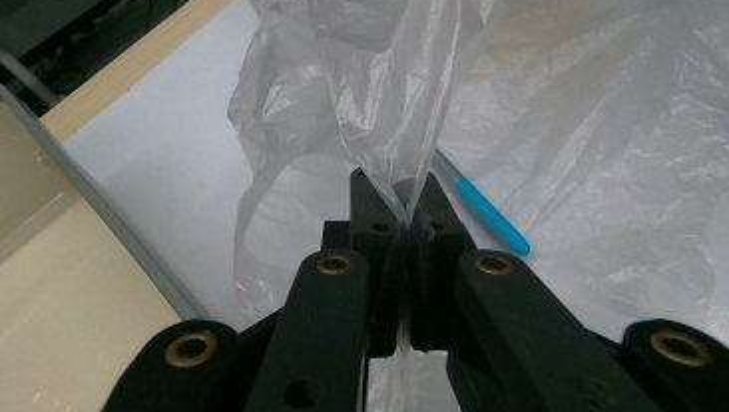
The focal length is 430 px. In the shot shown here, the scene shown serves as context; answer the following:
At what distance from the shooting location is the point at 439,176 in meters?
0.233

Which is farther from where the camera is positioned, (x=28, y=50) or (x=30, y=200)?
(x=28, y=50)

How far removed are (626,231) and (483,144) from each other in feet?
0.267

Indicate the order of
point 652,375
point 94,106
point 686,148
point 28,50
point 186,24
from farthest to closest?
1. point 28,50
2. point 186,24
3. point 94,106
4. point 686,148
5. point 652,375

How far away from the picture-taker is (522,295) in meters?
0.067

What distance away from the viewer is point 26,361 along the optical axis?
23.1cm

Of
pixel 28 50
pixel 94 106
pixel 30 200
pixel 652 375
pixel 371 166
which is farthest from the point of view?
pixel 28 50

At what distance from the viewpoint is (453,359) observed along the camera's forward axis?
0.083m

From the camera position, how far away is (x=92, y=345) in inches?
8.95

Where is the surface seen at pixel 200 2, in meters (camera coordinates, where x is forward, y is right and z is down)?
(0.442, -0.172, -0.213)

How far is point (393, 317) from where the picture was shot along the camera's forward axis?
8.6 cm

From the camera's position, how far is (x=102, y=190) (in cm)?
28.5

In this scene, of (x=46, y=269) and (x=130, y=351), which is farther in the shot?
(x=46, y=269)

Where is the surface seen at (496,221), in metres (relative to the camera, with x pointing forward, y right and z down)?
(0.201, 0.061, 0.007)

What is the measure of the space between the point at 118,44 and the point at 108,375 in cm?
182.2

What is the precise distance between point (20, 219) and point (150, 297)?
128 millimetres

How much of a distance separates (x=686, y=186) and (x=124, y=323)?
0.289 meters

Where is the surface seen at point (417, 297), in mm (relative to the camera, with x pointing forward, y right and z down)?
(89, 11, 19)

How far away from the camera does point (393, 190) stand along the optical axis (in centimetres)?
10.9

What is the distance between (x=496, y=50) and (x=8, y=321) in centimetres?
33.5

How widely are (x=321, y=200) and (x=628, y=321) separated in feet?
0.513

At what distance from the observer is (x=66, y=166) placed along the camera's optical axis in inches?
6.94
